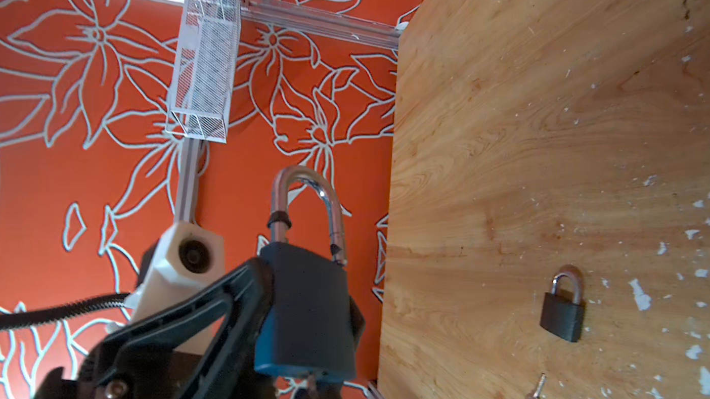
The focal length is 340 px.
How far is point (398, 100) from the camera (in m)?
0.73
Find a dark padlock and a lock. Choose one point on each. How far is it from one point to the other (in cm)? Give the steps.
Dark padlock: pixel (563, 313), depth ≈ 27.8 cm
Lock: pixel (307, 341), depth ≈ 9.7 cm
Gap in the image plane ≈ 20.9 cm
Depth gap = 27.8 − 9.7 = 18.1 cm
Distance = √(gap in the image plane² + depth gap²) = √(20.9² + 18.1²) = 27.6 cm
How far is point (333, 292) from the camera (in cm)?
10.9
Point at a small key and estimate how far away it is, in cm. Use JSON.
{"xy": [533, 395], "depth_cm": 31.1}
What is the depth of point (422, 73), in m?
0.63
